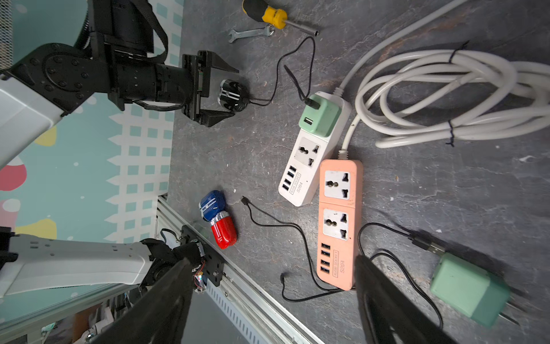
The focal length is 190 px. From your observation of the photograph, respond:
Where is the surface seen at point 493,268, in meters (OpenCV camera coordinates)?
(0.221, 0.094, 0.190)

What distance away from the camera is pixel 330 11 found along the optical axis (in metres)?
0.291

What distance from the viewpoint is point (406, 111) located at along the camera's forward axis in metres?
0.219

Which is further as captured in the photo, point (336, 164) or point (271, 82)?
point (271, 82)

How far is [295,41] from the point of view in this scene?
0.331 m

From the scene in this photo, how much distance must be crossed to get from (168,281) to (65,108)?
289mm

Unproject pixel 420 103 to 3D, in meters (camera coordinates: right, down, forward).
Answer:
(0.164, -0.065, 0.210)

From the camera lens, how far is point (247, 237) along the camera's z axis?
410 mm

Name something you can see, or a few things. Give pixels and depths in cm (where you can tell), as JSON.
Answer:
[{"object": "thin black cable", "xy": [266, 104]}, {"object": "white power strip", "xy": [309, 166], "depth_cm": 28.1}, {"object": "green adapter", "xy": [319, 115], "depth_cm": 22.1}]

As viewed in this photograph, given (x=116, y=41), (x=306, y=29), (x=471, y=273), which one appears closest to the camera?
(x=471, y=273)

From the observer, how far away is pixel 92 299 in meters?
0.609

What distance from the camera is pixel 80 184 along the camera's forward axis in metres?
0.553

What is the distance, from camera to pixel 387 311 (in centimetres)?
6.5

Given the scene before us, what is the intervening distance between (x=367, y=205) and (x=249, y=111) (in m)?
0.276

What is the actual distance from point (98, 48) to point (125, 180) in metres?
0.503

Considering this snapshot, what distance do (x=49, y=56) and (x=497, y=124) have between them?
0.445m

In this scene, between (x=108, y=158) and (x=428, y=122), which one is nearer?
(x=428, y=122)

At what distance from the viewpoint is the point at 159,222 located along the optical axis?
71.1 centimetres
